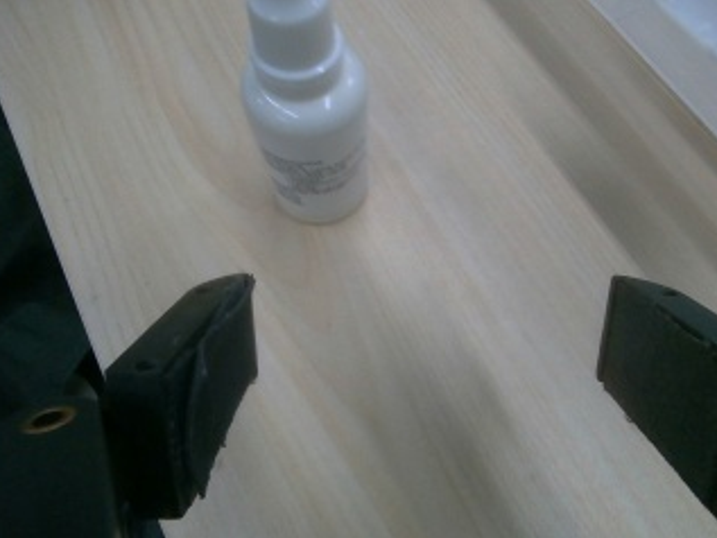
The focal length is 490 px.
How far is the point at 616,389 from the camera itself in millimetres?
94

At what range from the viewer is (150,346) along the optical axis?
7.1 centimetres

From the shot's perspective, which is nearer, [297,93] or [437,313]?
[297,93]

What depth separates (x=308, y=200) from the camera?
0.14 m

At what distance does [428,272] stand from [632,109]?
0.322 ft

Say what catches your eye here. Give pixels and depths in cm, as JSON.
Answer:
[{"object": "bottle", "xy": [306, 118], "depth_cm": 11.2}]

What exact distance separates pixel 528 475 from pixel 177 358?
0.349ft

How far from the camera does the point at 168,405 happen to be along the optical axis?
0.07 meters

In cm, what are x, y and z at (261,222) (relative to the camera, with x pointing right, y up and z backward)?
(-3.1, 1.5, -16.1)

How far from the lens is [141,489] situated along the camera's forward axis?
0.07 m

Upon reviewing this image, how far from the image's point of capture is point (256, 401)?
0.467 ft

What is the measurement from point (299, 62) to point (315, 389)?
0.09 m

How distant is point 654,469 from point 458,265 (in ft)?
0.26

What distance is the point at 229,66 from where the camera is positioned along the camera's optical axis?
0.18 metres

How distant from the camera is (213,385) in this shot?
0.08 meters

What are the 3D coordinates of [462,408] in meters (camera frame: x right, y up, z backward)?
(0.030, -0.040, -0.140)

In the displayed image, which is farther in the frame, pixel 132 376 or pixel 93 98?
pixel 93 98

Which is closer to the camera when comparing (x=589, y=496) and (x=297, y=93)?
(x=297, y=93)
